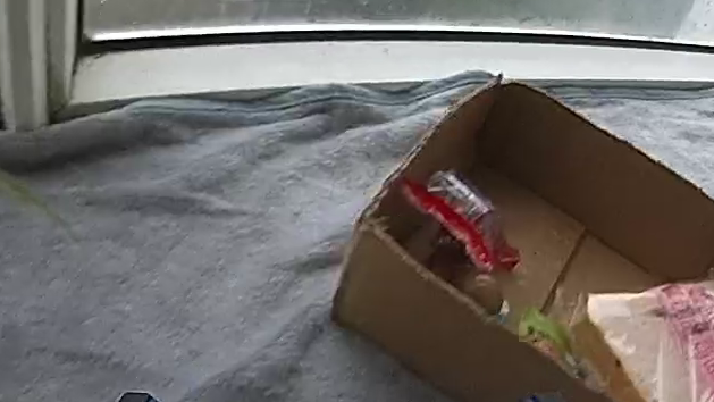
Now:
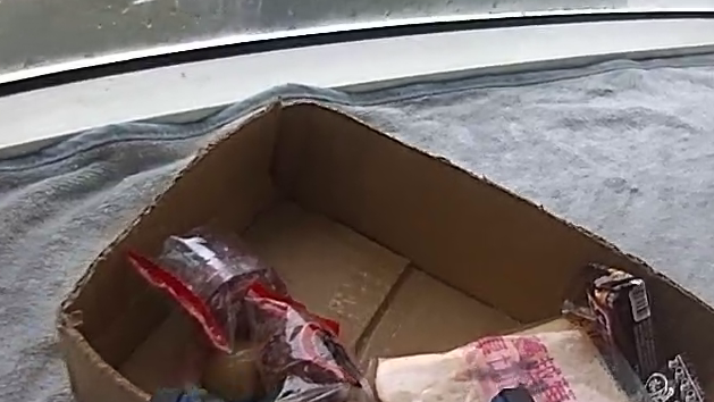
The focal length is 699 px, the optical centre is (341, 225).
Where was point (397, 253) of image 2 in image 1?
[577, 220]
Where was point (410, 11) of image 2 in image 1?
[565, 24]
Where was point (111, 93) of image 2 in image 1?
[326, 57]
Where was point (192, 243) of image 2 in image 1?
[453, 180]
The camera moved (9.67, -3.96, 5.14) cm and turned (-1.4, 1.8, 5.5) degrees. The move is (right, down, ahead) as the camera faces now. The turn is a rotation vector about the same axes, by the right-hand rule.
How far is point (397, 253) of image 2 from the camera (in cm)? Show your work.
Same point in image 1: (577, 220)
Lens distortion: too large to triangulate
Estimated depth ≈ 35.1 cm
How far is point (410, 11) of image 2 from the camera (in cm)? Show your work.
Same point in image 1: (565, 24)
Lens distortion: too large to triangulate
Estimated depth ≈ 46.5 cm
